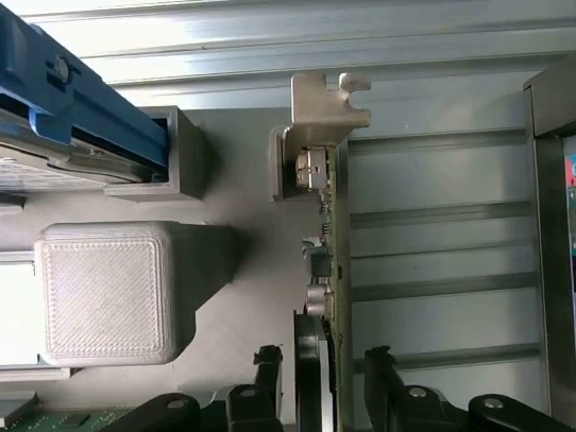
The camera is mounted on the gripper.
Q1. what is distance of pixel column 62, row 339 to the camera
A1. 8.1 centimetres

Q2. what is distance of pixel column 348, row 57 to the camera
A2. 22.9 centimetres

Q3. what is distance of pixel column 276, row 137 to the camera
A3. 18.5 centimetres

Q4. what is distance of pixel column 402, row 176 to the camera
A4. 22.6 centimetres

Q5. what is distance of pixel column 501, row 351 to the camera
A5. 22.2 centimetres

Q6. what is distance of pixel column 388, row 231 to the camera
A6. 22.6 centimetres

